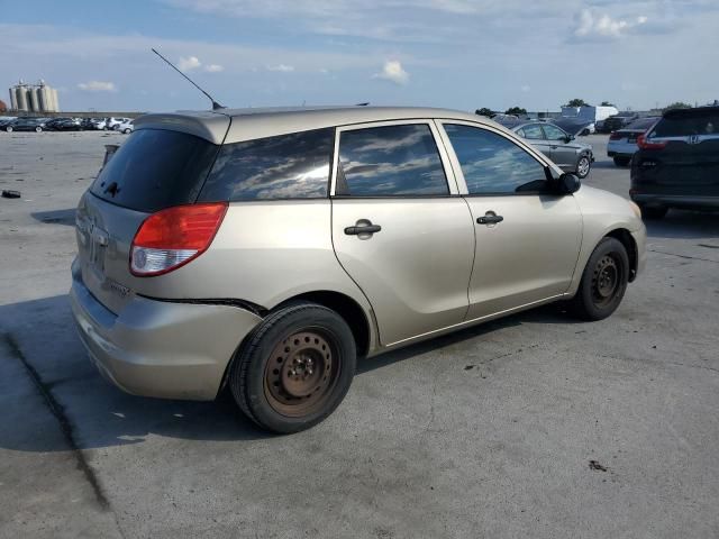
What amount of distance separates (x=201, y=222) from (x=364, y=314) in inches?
43.9

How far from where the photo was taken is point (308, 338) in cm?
338

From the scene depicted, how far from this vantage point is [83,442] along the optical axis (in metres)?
3.34

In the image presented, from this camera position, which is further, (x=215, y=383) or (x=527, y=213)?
(x=527, y=213)

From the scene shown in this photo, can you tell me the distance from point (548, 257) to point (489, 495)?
220cm

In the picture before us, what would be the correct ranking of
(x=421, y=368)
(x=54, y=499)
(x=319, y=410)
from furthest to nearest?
(x=421, y=368) > (x=319, y=410) > (x=54, y=499)

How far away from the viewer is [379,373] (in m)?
4.23

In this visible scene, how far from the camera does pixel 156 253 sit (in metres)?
2.98

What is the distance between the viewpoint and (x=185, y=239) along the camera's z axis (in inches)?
117

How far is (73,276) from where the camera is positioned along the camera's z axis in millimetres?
3938

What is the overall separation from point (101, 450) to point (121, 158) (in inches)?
66.1

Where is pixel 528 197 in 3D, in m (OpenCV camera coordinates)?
(1.22, -0.52, 4.45)

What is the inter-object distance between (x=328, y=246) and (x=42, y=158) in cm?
2444

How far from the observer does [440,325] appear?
4.07 meters

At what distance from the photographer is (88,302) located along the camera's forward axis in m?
3.48

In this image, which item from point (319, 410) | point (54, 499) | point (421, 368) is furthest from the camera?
point (421, 368)

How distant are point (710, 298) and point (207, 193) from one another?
16.5ft

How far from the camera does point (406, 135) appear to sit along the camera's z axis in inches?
152

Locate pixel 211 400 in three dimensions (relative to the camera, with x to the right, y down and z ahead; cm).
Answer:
(-84, 74, 352)

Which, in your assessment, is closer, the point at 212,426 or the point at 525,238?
the point at 212,426

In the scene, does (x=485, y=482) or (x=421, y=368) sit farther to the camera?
(x=421, y=368)

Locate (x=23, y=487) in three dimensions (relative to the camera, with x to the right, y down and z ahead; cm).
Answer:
(-159, 103, 293)

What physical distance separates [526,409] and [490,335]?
48.8 inches
